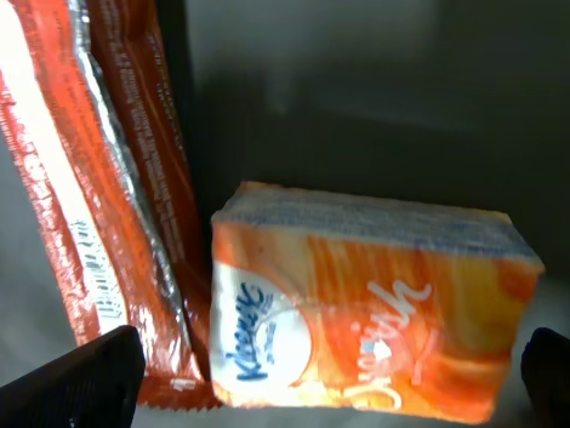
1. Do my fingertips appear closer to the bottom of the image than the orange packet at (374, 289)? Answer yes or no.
yes
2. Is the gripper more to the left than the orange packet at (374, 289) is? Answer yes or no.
yes
